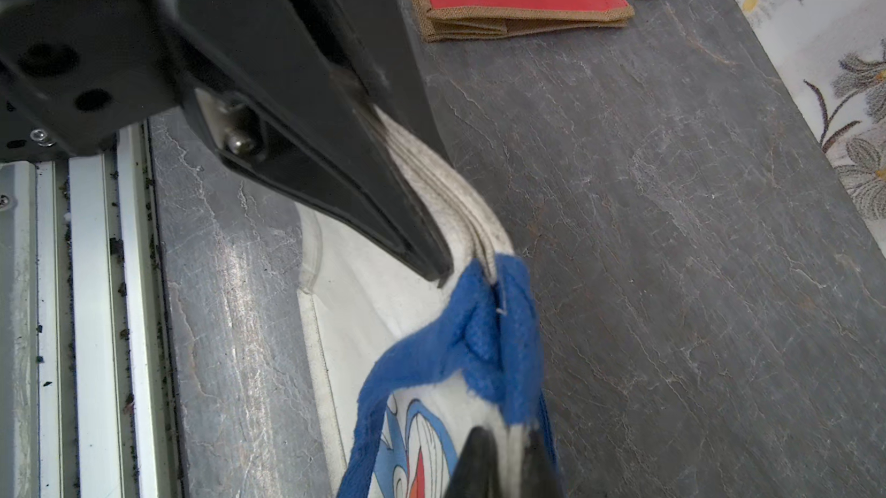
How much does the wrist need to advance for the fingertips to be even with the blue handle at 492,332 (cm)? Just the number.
0.9
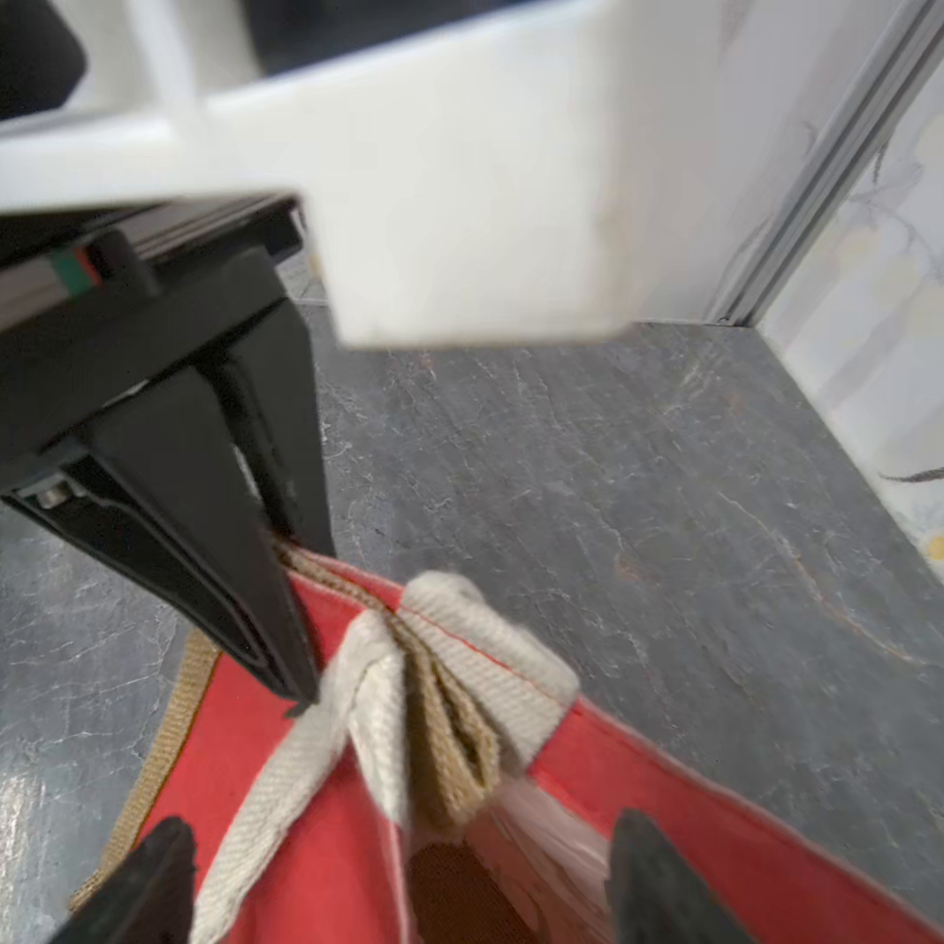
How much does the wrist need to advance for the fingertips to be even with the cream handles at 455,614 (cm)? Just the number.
3.3
